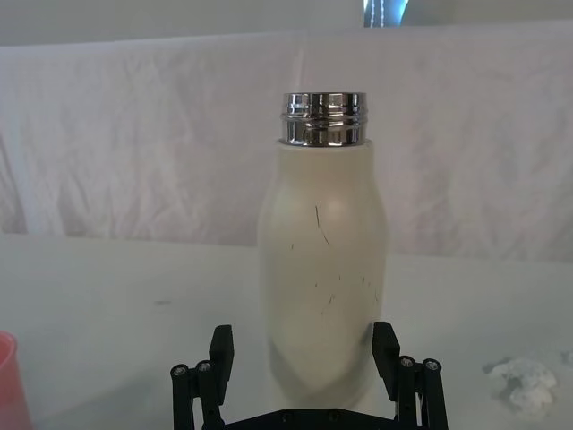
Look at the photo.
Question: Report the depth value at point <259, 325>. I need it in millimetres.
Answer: It's about 366 millimetres away.

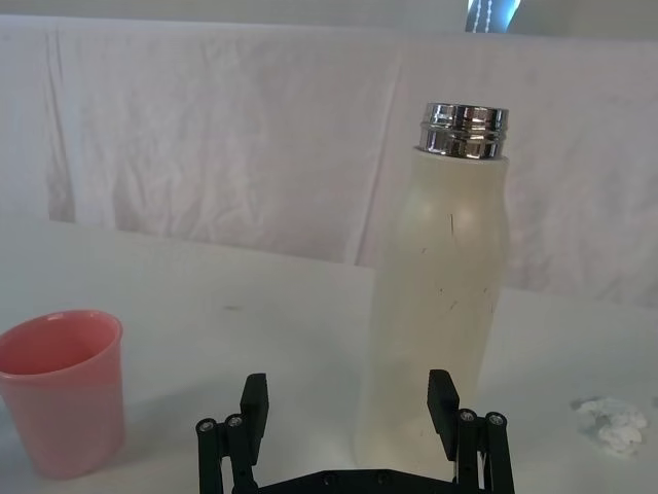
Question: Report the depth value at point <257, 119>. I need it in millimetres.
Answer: It's about 593 millimetres away.

